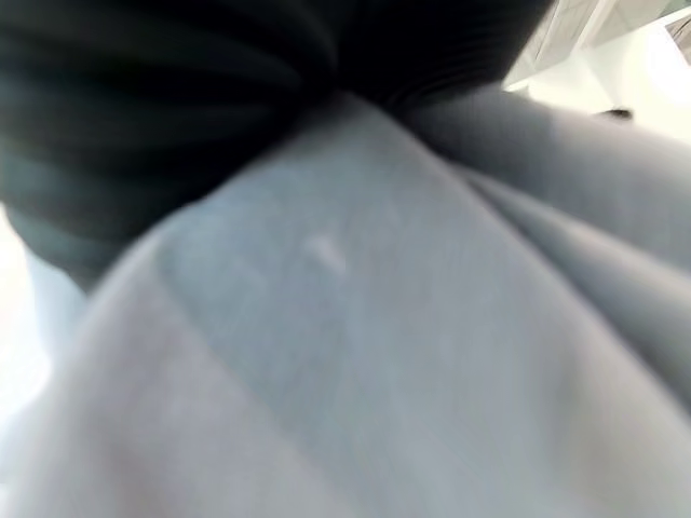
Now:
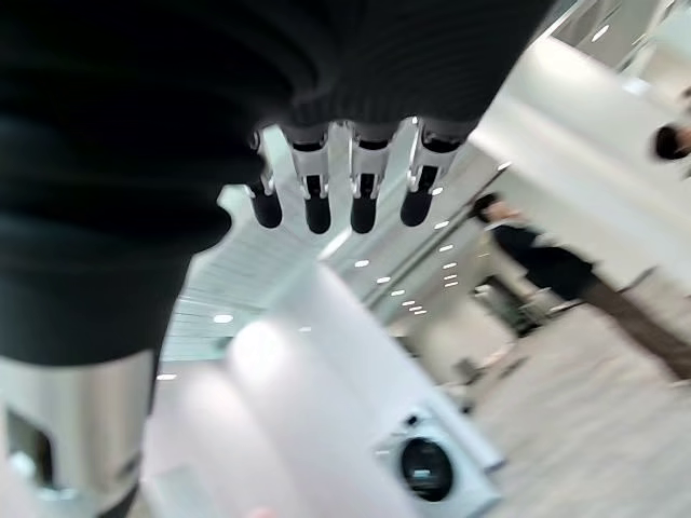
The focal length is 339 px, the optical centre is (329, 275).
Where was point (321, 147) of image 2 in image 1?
moved
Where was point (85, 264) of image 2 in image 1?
on the gripper
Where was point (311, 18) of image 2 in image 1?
on the gripper
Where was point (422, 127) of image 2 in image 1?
moved
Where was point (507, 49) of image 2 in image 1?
on the gripper
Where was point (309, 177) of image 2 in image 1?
moved
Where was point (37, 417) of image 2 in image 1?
moved
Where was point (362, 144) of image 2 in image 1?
moved
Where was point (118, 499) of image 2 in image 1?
moved
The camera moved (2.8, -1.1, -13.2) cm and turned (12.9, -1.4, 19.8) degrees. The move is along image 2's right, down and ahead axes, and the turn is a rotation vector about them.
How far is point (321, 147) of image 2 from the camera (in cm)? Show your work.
Same point in image 1: it moved, so can't triangulate
Depth by eye ≈ 13.9 cm
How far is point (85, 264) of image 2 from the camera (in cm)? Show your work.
Same point in image 1: it moves with the camera, so can't triangulate
Depth by eye ≈ 5.8 cm
